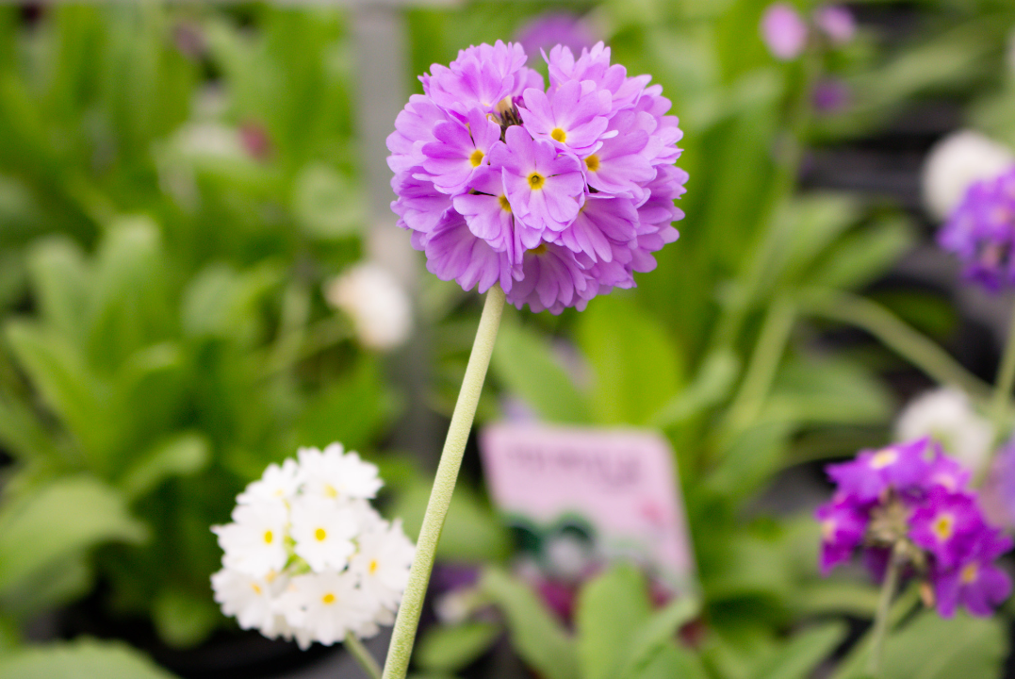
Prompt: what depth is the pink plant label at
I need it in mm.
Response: About 419 millimeters from the camera.

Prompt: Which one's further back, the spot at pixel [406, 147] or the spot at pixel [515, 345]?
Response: That's the spot at pixel [515, 345].

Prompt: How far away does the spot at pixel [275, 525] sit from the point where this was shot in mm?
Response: About 282 millimeters.

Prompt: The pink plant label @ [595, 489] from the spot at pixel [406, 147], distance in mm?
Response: Straight line: 192 millimeters.

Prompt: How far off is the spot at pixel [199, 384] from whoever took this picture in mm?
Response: Depth: 451 millimeters.

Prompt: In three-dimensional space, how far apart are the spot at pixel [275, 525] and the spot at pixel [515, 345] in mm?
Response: Estimated: 217 millimeters.

